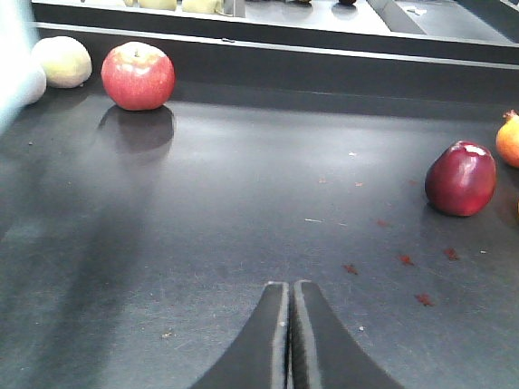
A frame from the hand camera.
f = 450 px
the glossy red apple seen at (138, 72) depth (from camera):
63.1 cm
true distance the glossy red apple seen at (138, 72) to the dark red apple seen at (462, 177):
45.2 cm
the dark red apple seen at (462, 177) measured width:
7.6 cm
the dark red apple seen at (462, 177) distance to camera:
50.7 cm
